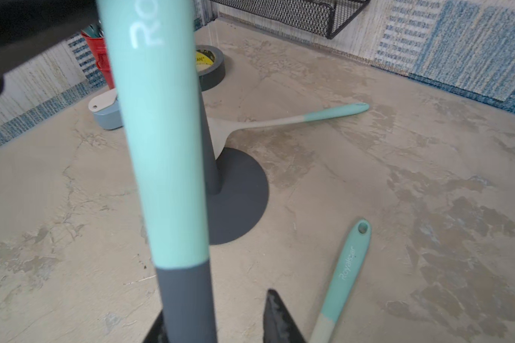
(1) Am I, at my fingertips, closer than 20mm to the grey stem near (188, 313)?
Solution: no
